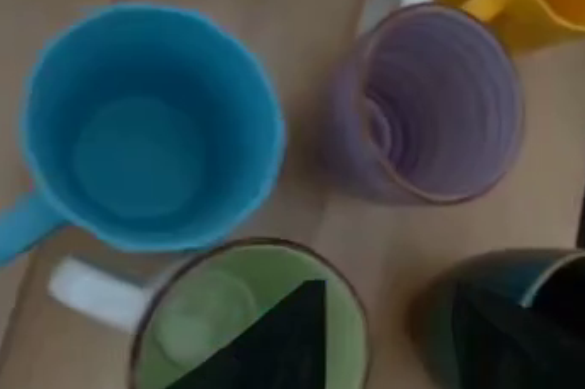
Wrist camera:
If they were exactly equal in size, which would fill less of the frame: the blue mug @ (155,123) or the handle @ (22,223)?

the blue mug

Is the handle @ (22,223) inside a full-height crop that spans from the image's left edge to the gripper?

yes

Which would a lidar pulse from the camera bounce back from sooner: the handle @ (22,223) or the blue mug @ (155,123)?

the handle

Holding the green mug @ (582,287) still, which way must the gripper be shifted, right or left as the camera sees it, to end up at the green mug @ (582,287)?

right

The handle @ (22,223) would vanish from the frame earliest under a pan in which direction, right or left?

right

